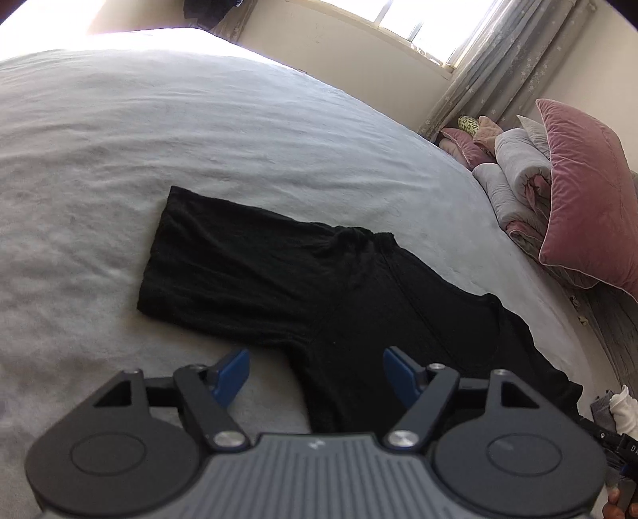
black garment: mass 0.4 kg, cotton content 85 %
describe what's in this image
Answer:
A gripper with blue-tipped fingers is over a bed with a black garment lying on a pale sheet, with folded bedding, a pink pillow, a window and a curtain behind.
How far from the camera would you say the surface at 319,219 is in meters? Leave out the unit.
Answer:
0.309
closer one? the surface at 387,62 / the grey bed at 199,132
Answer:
grey bed at 199,132
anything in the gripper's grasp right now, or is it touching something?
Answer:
Nothing that I can see
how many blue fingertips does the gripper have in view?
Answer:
Two
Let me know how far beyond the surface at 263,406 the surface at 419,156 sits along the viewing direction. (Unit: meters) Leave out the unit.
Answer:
0.654
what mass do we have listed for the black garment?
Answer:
The black garment's mass is listed as 0.4 kg.
